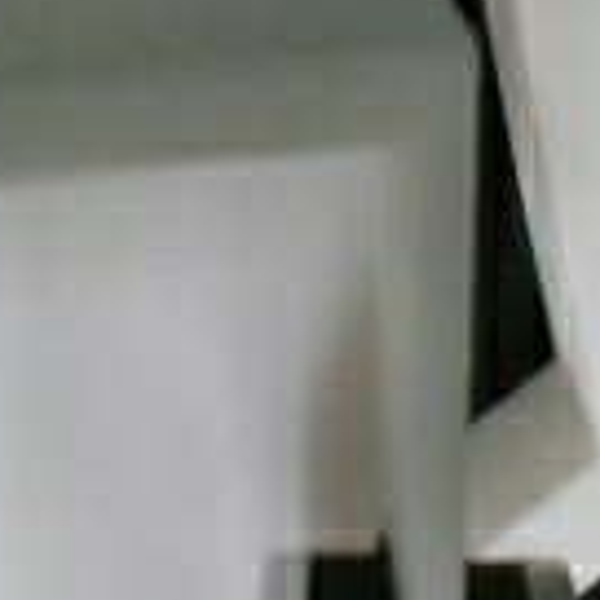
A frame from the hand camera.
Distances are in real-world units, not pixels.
The direct distance between pixel x=597, y=469 and pixel x=483, y=138 works out to 5.5 cm.
From the viewpoint of this photo, pixel x=513, y=487 is 17.8 cm away.
The image puts pixel x=483, y=138 at a depth of 17.6 cm.
The camera is separated from pixel x=531, y=412 by 18.9 cm.
The camera's distance to pixel x=544, y=121 comes out to 14.8 cm.
Measured in 3D, the distance from pixel x=531, y=412 to pixel x=513, y=487 is 1.7 cm.
The distance separating pixel x=549, y=478 and pixel x=509, y=544 is roughly 1.4 cm.
